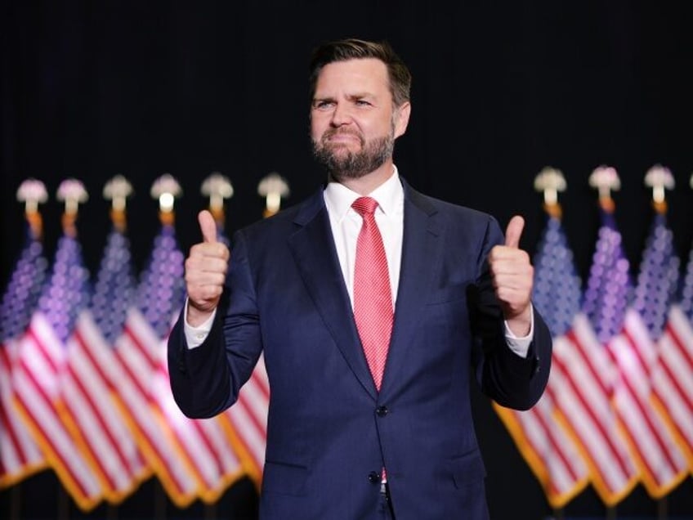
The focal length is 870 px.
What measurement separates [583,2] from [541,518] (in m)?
2.90

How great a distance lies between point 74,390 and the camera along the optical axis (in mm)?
4766

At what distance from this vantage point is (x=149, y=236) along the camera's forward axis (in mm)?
4965

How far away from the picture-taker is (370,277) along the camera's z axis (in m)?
1.67

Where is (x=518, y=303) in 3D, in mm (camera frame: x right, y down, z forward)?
(294, 75, 1493)

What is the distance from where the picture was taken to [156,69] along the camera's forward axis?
16.5 ft

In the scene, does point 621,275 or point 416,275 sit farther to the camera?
point 621,275

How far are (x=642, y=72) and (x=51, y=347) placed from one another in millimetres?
3660

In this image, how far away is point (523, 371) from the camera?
62.1 inches

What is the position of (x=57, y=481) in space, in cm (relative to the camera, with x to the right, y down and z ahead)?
(-163, 125, 492)

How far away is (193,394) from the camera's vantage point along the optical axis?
5.26 feet

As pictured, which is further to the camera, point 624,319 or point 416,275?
point 624,319

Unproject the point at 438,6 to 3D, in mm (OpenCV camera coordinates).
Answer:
(517, -1428, 4918)

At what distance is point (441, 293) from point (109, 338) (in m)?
3.59

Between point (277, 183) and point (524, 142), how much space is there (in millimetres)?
1390

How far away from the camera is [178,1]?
16.6 feet

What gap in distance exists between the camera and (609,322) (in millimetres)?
4738

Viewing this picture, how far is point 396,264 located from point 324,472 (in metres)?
0.42

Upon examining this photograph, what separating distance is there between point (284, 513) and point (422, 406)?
31cm

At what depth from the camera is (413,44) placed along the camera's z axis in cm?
488

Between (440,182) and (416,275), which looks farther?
(440,182)
